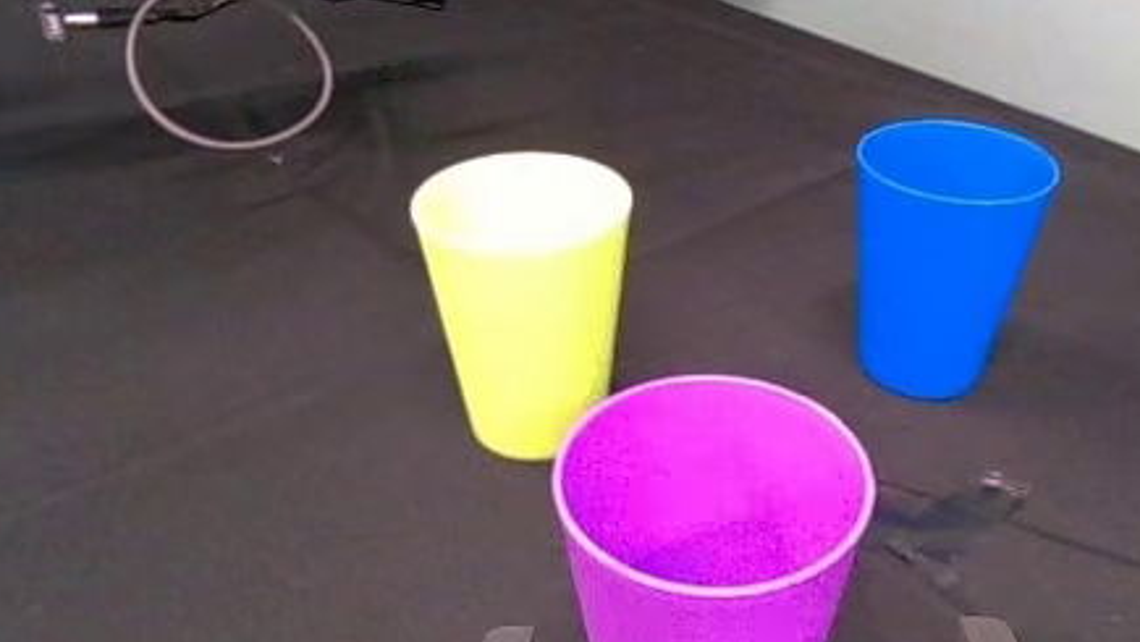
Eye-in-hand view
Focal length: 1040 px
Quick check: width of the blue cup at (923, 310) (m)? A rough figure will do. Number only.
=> 0.05
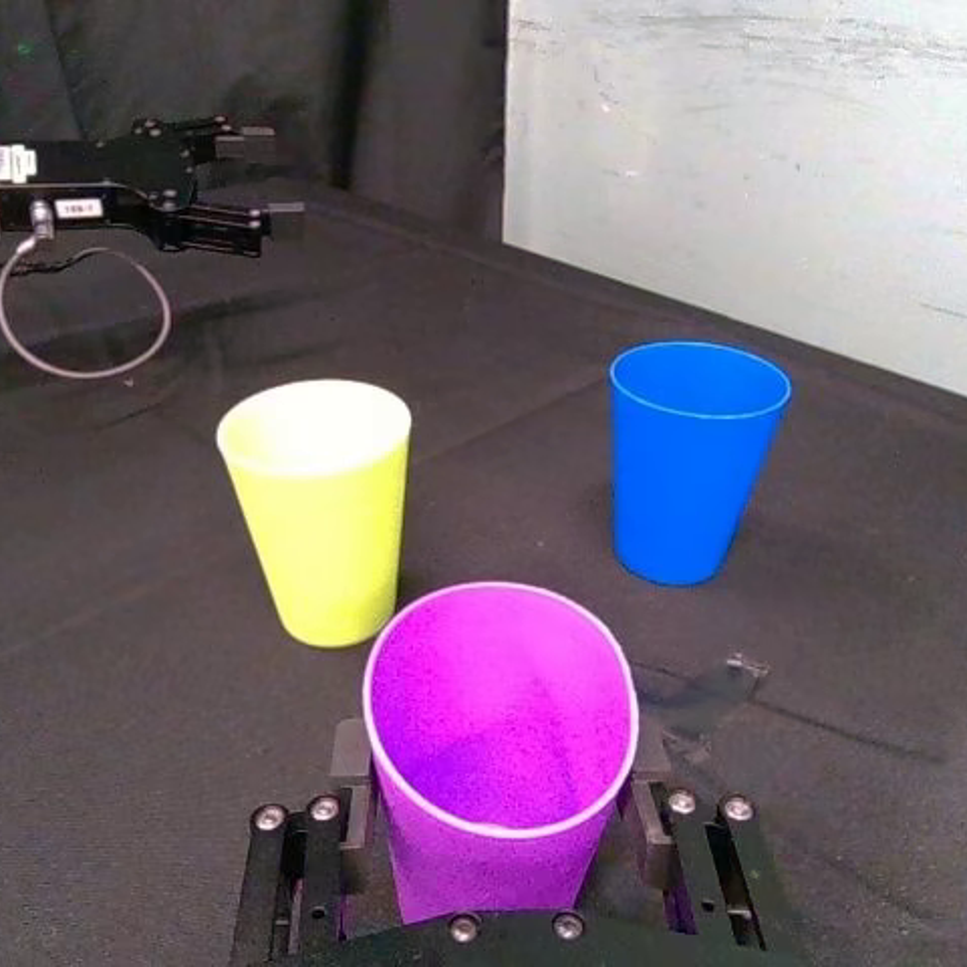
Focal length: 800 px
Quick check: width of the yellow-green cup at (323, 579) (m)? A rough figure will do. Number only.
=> 0.05
